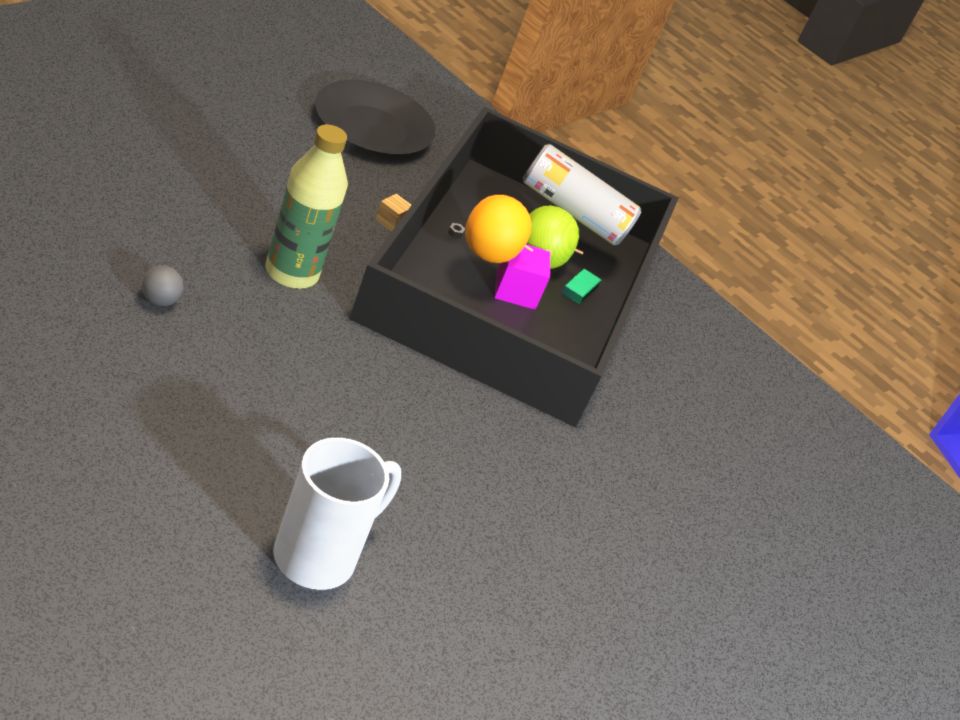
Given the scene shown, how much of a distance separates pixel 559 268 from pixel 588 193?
0.322ft

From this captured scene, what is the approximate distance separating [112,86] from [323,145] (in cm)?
39.1

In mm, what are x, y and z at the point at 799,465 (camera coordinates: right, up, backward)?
(344, -114, -1518)

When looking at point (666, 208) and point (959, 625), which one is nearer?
point (959, 625)

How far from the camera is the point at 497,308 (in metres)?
1.55

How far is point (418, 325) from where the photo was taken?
143.9cm

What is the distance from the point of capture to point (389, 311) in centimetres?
144.1

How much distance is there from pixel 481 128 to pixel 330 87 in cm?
19.6

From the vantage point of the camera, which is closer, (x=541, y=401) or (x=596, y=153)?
(x=541, y=401)

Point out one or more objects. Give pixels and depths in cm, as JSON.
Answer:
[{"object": "cube", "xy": [523, 277], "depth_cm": 153.9}]

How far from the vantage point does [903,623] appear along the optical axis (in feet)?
4.56

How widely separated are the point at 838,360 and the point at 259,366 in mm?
1949

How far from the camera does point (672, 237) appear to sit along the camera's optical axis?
10.502ft

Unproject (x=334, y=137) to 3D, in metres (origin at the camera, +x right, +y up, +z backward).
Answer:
(-0.142, 0.217, -1.377)

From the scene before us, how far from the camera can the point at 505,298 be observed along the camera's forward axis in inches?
61.41

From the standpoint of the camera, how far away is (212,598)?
1.16 meters

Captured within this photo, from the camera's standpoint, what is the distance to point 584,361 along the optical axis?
1.53 meters
